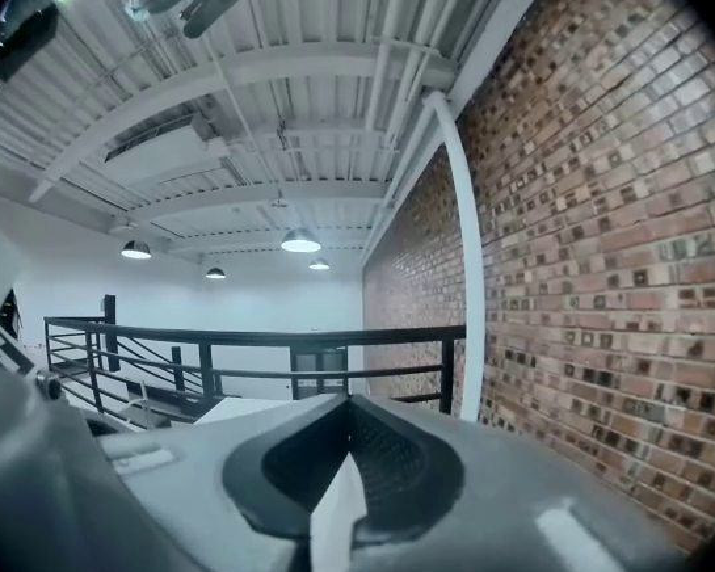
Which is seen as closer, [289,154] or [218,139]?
[218,139]

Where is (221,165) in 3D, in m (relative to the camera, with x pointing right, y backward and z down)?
(-1.505, -1.758, -1.365)

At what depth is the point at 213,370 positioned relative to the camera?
91.8 cm

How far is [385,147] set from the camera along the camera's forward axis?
168.9cm

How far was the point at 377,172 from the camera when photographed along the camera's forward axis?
8.732 ft

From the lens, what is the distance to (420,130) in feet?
4.479

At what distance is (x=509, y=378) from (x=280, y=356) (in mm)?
5735

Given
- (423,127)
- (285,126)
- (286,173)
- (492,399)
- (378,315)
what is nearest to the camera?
(492,399)

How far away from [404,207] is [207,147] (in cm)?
224.0

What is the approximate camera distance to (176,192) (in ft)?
7.694

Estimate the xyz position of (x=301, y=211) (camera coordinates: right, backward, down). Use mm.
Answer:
(-1115, -3746, -1490)

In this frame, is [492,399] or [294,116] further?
[294,116]

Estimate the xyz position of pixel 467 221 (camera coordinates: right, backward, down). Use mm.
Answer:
(558, -914, -332)

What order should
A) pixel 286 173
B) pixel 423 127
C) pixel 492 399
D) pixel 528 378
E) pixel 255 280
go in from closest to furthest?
1. pixel 528 378
2. pixel 492 399
3. pixel 423 127
4. pixel 286 173
5. pixel 255 280

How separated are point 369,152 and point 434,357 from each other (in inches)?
95.67

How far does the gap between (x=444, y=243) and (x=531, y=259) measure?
2.650 ft

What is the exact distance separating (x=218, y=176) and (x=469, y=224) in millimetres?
3151

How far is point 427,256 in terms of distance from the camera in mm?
1772

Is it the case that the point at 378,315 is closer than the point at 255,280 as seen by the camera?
Yes

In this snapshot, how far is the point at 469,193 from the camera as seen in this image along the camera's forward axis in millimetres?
908

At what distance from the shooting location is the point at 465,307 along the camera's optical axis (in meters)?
1.195

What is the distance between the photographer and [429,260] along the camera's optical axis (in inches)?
67.88

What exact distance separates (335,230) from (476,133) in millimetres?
4057
